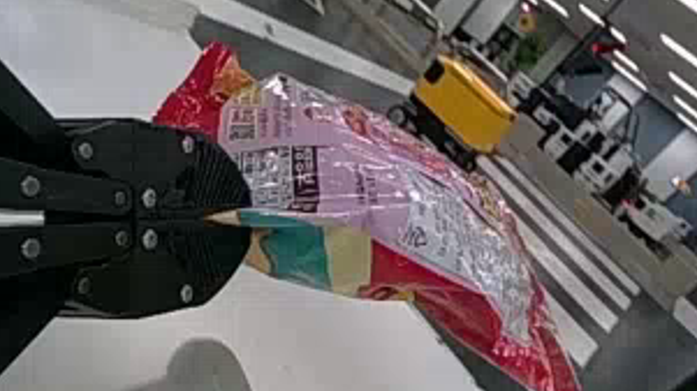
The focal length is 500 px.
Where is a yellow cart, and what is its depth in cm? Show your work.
Pixel: (455, 114)
Edge pixels: (417, 83), (493, 151)
Apparent size = √((493 − 417)² + (151 − 83)²) = 102 px
True size ≈ 79.0 cm
Depth = focal length × true size / apparent size = 500 × 79.0 / 102 = 387.3 cm
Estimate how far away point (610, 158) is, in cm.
912.5
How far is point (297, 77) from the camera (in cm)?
350.6
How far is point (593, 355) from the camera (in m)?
3.128
